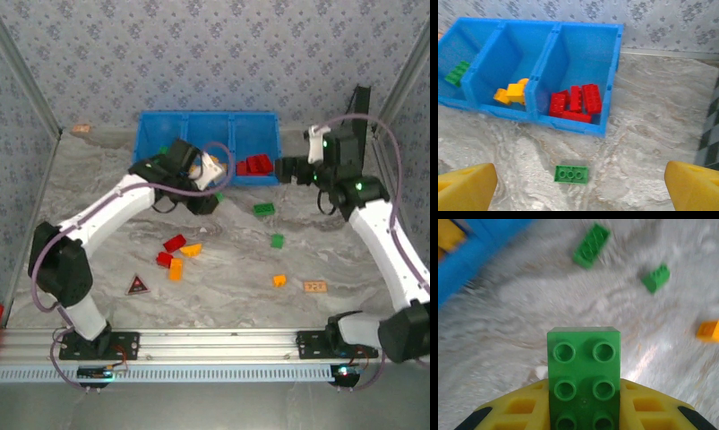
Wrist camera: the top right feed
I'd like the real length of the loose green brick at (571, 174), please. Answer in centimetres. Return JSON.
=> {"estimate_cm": 6.6}
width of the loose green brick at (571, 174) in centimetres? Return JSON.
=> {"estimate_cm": 3.2}
